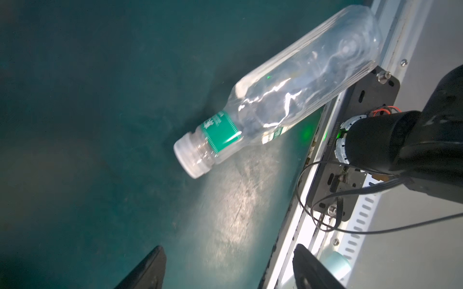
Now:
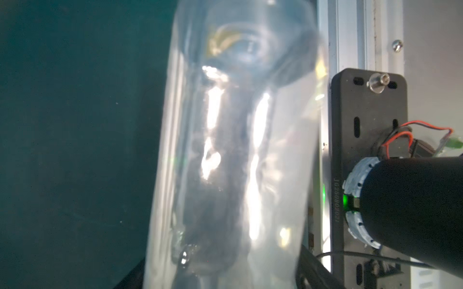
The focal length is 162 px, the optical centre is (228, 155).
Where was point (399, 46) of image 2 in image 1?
[405, 63]
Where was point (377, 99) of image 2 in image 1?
[379, 86]
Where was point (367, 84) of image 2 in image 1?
[377, 75]
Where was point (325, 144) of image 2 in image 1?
[339, 100]
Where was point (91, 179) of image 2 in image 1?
[220, 53]
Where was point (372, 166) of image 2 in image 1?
[361, 118]
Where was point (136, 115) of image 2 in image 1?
[252, 31]
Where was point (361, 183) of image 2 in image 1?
[352, 123]
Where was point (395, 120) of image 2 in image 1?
[384, 104]
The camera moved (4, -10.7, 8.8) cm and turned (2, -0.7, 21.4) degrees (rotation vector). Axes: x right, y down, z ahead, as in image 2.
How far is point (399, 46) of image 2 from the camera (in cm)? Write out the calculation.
In image 1: (405, 63)
Lens distortion: small, but non-square pixels can throw off triangulation
Estimated depth: about 14.8 cm
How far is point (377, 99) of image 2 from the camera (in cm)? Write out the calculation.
In image 1: (379, 86)
Lens distortion: small
With the camera's turn undone = (379, 86) rotated by (-2, 0.7, -21.4) degrees = (345, 42)
Parallax in y = 42 - 99 = -57 px
Pixels from centre = 42 - 155 = -113 px
Depth = (focal length * move down - pixels from centre * move ahead) / parallax = (162 * (-10.7) - (-113) * 8.8) / (-57) = (-1733.4 - (-994.4)) / (-57) = -739 / (-57) = 13.0 cm
